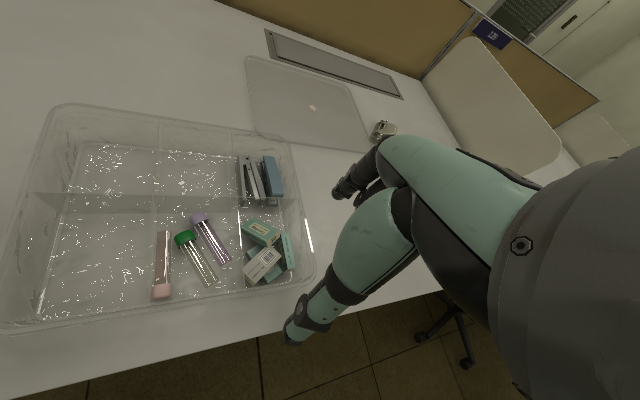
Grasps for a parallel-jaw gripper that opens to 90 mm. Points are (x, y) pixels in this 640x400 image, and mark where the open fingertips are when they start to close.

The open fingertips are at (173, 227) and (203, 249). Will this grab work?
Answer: Yes

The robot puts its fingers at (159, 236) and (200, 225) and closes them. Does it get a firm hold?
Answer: No

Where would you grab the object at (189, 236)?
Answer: [[177, 230], [190, 253]]

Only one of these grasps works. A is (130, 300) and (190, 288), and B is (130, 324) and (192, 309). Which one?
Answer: A

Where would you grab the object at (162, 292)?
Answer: [[141, 298], [182, 290]]

